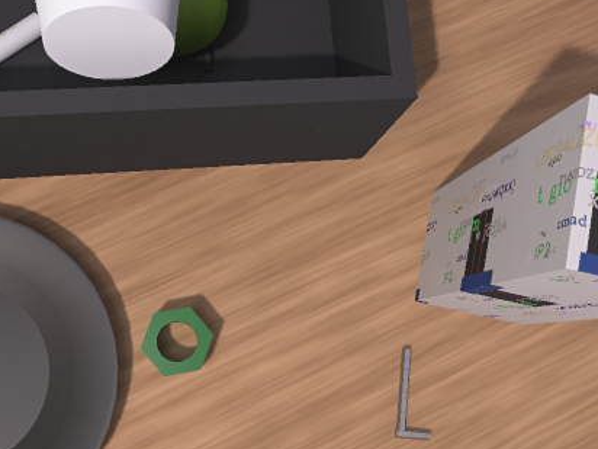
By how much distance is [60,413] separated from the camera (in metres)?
0.427

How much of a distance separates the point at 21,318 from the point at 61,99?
0.158 metres

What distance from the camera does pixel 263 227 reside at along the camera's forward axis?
47.4 cm

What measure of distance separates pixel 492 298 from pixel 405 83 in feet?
0.420

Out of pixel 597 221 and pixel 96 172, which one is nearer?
pixel 597 221

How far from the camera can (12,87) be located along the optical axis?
0.462m

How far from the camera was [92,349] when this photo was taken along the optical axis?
1.410ft

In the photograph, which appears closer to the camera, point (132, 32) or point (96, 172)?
point (132, 32)

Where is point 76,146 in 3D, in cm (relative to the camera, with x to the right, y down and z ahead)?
(-12.3, -4.3, 40.0)

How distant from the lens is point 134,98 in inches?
13.91

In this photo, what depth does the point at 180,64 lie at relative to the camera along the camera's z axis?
0.481 meters

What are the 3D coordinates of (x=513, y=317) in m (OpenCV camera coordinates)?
(0.136, 0.059, 0.464)

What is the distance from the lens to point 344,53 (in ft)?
1.541

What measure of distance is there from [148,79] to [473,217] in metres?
0.226

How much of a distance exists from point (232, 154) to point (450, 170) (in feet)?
0.503

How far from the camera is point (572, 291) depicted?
0.338m
